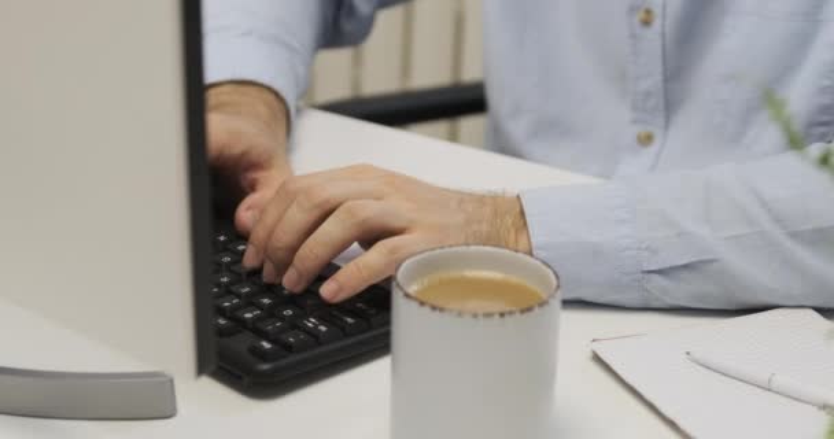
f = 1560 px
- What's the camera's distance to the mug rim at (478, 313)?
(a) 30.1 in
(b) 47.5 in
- (a) 30.1 in
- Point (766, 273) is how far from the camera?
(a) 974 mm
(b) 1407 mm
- (a) 974 mm
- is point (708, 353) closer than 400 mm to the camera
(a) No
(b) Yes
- (a) No
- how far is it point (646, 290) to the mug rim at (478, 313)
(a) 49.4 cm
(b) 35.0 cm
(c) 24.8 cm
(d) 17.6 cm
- (c) 24.8 cm
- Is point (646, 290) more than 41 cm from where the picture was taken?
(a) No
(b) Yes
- (b) Yes
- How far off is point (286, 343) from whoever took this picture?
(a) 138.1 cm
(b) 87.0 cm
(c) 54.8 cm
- (b) 87.0 cm
